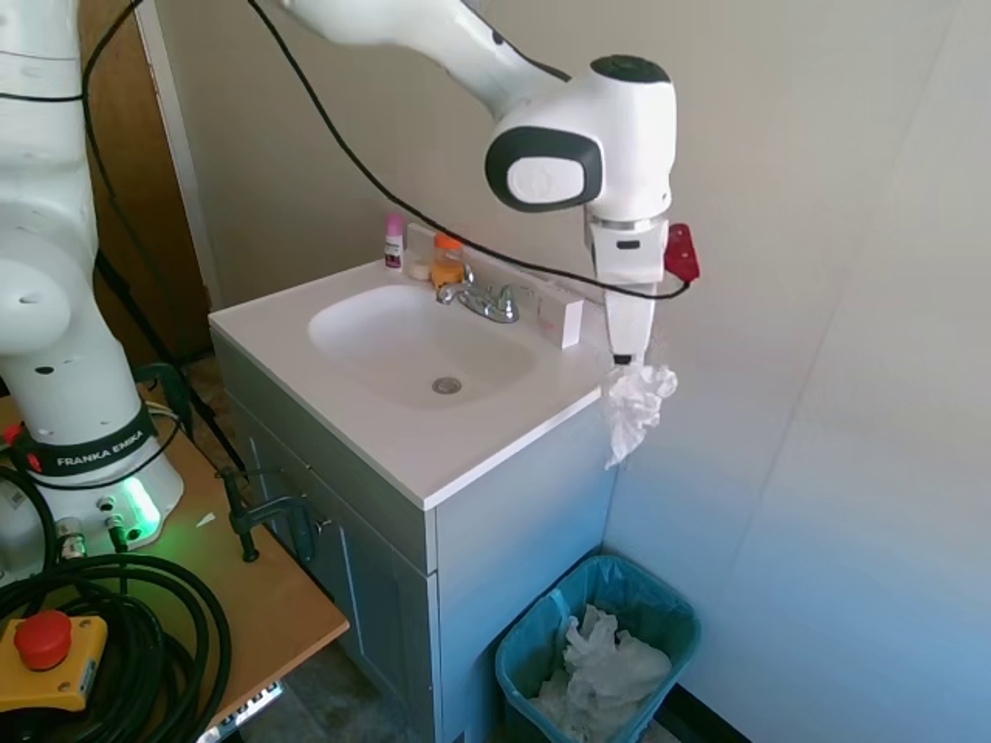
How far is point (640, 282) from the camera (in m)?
0.57
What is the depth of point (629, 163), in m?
0.54
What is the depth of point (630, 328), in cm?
59.3
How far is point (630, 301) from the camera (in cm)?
57.9
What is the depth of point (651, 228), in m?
0.58
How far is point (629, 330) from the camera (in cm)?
59.4
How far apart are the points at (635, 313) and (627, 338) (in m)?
0.03
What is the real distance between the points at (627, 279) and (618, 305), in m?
0.03
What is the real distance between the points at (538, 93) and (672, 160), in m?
0.14
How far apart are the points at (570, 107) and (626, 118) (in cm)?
4.9
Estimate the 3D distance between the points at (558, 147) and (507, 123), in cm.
5.6
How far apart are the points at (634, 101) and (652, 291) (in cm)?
16.8
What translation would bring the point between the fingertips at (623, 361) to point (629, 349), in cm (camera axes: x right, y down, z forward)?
-2.4, -1.0, -14.2
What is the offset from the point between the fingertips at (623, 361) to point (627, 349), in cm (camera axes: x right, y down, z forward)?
-2.5, -1.0, -14.2
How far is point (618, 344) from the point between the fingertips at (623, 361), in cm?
14.9
